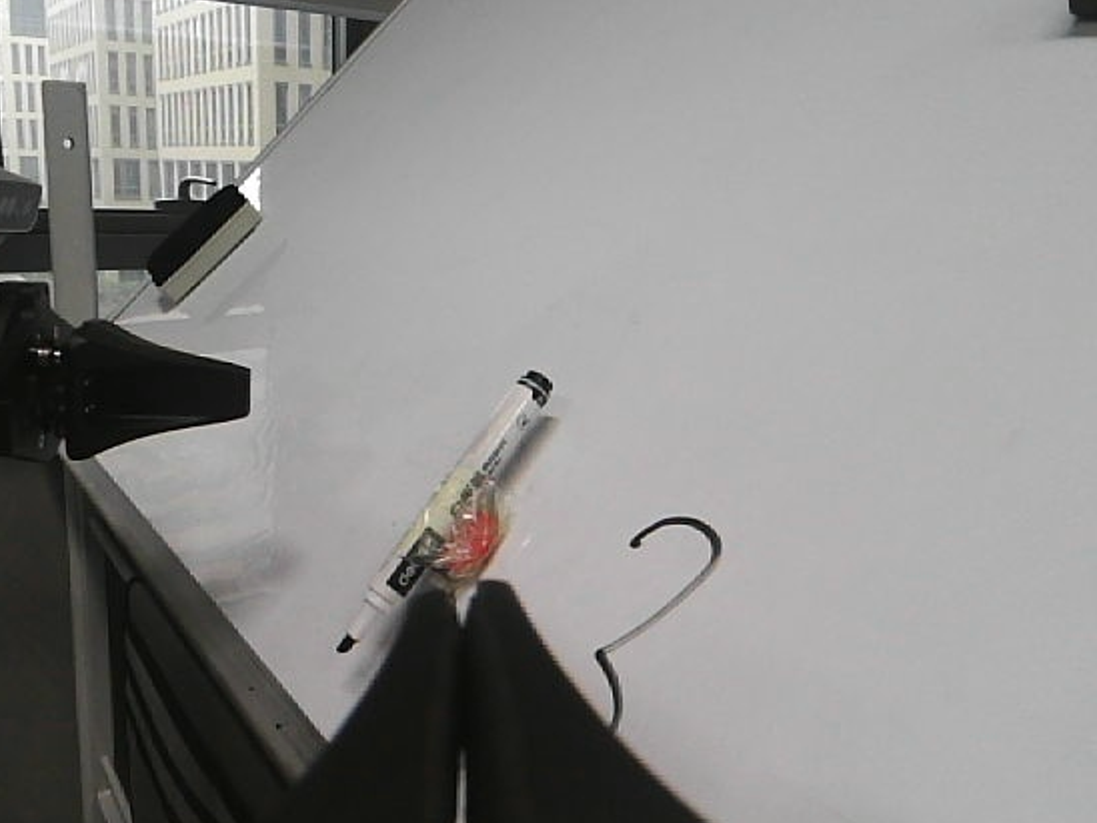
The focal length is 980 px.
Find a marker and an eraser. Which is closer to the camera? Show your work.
Marker: at (447, 515), depth ≈ 39.2 cm
Eraser: at (207, 245), depth ≈ 85.9 cm
Depths: 39.2 < 85.9
Answer: marker
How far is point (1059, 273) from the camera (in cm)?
31.0
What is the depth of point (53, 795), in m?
1.03
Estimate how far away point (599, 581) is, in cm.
34.7
